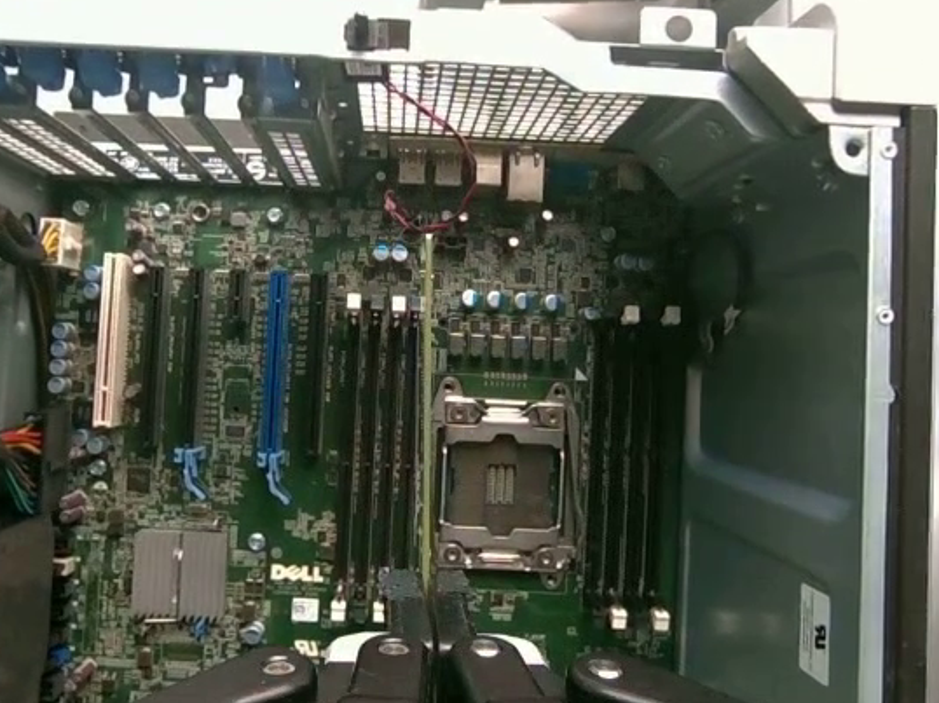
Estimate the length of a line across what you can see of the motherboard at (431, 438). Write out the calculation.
Physical size: about 30.4 cm
Opposite edges: (71, 456), (678, 427)
Size in the image = sqrt((678 - 71)^2 + (456 - 427)^2) = 608 px
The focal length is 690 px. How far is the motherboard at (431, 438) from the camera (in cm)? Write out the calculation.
Distance = focal length * physical size / size in the image = 690 * 30.4 / 608 = 34.5 cm
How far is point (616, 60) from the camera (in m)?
0.224
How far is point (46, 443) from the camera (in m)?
0.325
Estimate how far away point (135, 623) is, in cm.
34.3
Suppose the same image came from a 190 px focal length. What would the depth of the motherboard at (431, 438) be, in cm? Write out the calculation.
Distance = focal length * physical size / size in the image = 190 * 30.4 / 608 = 9.5 cm
